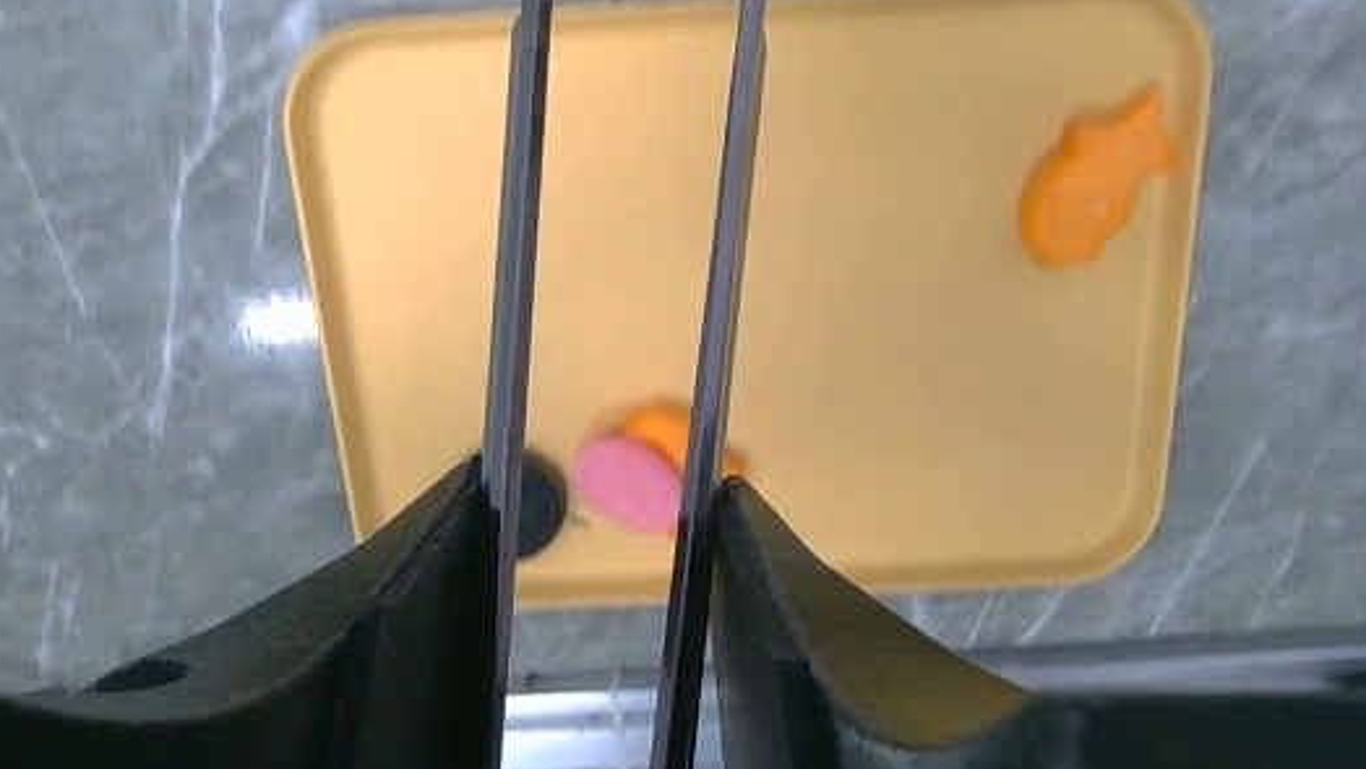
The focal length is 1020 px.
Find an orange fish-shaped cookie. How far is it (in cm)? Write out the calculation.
Pixel: (1083, 183)
Edges: (1033, 251), (1161, 96)
Apparent size = √((1161 − 1033)² + (251 − 96)²) = 201 px
Physical size ≈ 6.4 cm
Distance from the camera = focal length × physical size / apparent size = 1020 × 6.4 / 201 = 32.5 cm
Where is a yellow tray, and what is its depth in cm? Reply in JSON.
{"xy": [955, 410], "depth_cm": 38.2}
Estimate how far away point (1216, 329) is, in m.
0.373
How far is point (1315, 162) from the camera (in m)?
0.352
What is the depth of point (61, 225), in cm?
36.8
